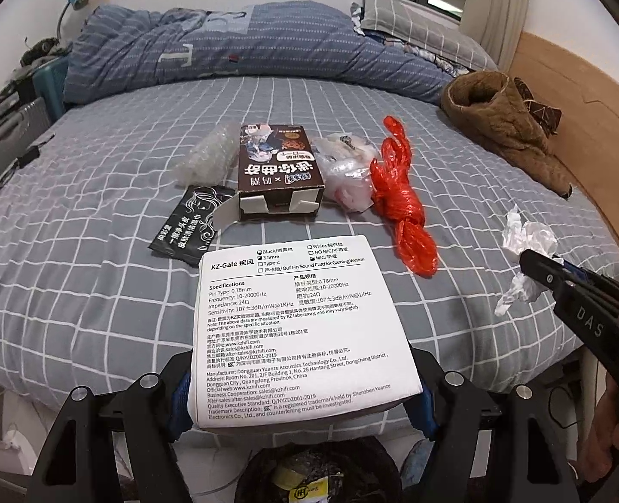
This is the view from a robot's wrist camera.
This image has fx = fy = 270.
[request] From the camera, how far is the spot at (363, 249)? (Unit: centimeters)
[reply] I'd estimate 10.4cm.
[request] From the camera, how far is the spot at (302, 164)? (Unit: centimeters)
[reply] I'd estimate 28.6cm.
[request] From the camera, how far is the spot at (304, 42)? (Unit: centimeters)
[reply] I'd estimate 64.6cm.
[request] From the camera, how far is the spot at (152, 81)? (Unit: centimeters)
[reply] I'd estimate 66.5cm.
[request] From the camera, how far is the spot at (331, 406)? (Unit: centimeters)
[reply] I'd estimate 6.6cm.
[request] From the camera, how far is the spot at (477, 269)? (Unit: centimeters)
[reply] I'd estimate 27.3cm.
